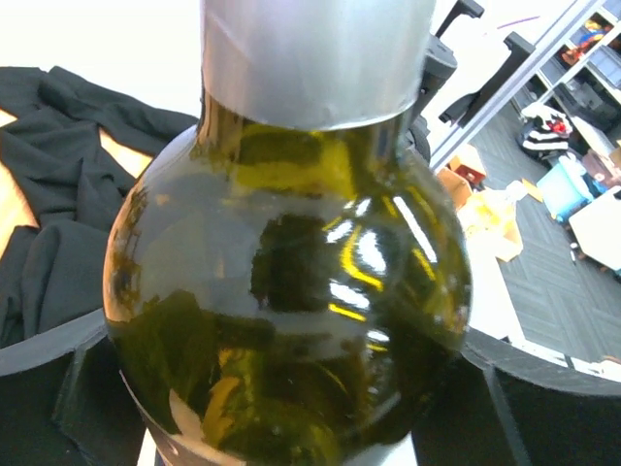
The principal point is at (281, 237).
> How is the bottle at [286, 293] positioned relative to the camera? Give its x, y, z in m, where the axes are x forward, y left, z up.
(0.068, -0.001, -0.009)
